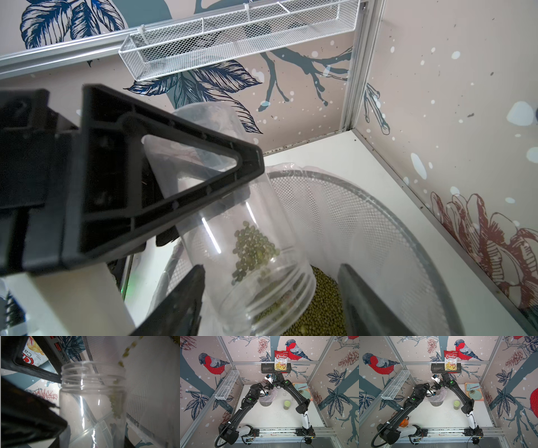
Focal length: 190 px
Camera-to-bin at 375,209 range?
192 millimetres
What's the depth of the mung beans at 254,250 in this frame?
100 millimetres
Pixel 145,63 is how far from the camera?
380 millimetres
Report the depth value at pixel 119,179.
78 millimetres
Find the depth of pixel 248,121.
605 millimetres
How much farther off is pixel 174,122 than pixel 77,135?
21 millimetres
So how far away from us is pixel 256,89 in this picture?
544 millimetres
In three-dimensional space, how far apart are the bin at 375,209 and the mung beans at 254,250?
147 millimetres
